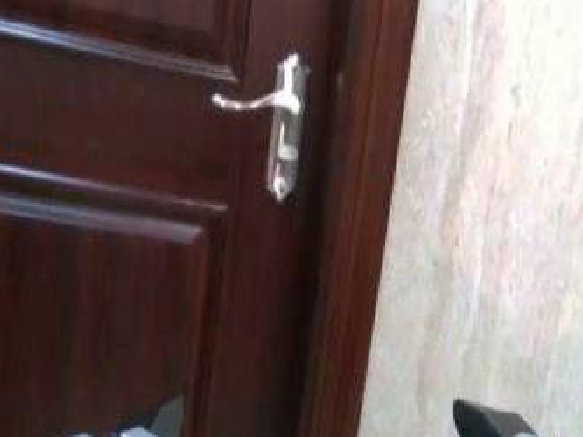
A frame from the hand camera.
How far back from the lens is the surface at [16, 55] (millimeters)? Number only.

740

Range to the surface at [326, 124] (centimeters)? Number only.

77.0

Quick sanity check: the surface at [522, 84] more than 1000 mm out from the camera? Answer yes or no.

No

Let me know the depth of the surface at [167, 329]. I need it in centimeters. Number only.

81.7

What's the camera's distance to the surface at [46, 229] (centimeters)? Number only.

77.4

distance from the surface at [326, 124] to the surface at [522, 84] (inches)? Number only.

10.1

